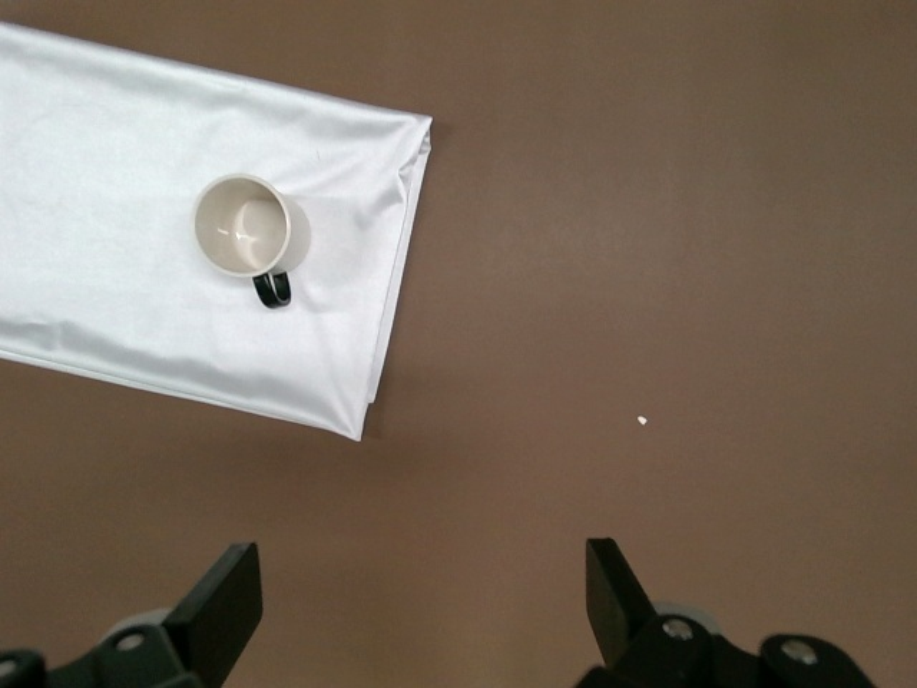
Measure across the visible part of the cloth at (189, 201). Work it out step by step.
Physical size ≈ 34.9 cm
Endpoints: (148, 389), (219, 71)
Size in the image = √((219 − 148)² + (389 − 71)²) = 326 px
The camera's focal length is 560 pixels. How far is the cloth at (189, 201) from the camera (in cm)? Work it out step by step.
Distance = focal length × physical size ÷ size in the image = 560 × 34.9 ÷ 326 = 60.0 cm
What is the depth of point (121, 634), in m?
0.104
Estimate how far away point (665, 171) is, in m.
0.585
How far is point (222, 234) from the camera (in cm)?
57.2
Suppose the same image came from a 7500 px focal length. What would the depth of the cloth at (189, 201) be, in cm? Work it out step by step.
Distance = focal length × physical size ÷ size in the image = 7500 × 34.9 ÷ 326 = 802.9 cm
